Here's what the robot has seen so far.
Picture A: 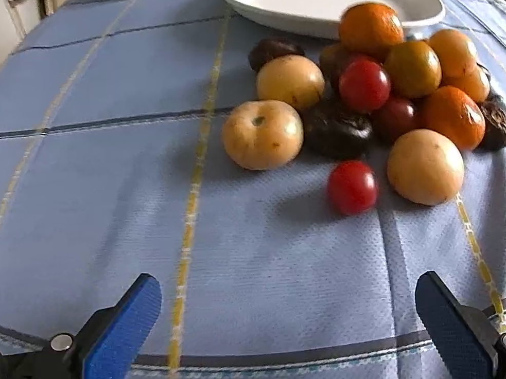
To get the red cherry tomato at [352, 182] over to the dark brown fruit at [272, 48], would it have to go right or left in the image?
left
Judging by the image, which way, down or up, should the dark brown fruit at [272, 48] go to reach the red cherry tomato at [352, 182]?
down
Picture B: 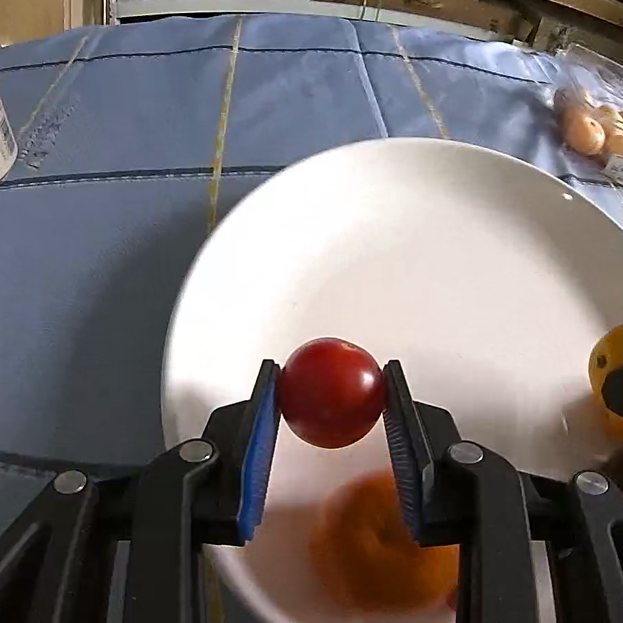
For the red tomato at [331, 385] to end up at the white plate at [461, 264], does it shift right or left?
right
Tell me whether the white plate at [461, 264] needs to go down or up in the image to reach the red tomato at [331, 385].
down
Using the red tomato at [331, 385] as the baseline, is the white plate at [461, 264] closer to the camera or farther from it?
farther
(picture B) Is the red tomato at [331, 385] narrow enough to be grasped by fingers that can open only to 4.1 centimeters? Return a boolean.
true
